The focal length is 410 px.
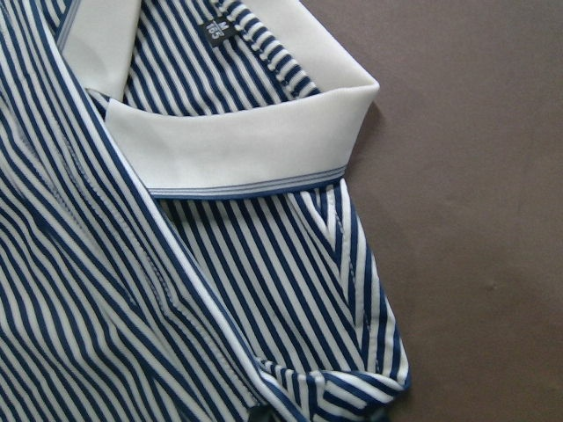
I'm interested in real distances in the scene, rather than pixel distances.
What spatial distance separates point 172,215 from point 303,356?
85 mm

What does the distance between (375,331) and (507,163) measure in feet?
0.28

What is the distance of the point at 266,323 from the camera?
0.17 m

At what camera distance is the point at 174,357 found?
0.17 meters

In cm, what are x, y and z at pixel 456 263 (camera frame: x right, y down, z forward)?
(6.8, 2.1, 16.0)

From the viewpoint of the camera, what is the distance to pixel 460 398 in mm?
153

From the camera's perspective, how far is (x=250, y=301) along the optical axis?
0.17 metres

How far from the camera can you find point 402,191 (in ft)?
0.55

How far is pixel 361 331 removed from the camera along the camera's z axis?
0.536 feet

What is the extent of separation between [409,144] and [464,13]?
0.06 meters

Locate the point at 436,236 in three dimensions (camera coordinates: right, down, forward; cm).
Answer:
(6.2, 1.1, 16.3)

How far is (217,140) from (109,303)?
85 millimetres

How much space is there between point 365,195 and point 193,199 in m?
0.08

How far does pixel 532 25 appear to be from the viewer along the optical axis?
0.17 meters

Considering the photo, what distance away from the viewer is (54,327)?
18.2cm

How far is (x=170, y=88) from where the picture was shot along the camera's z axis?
0.635ft

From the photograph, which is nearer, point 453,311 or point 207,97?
point 453,311

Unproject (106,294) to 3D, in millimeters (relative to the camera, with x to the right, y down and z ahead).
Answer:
(-77, 37, 177)

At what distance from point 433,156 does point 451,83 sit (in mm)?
32

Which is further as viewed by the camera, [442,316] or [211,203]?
[211,203]
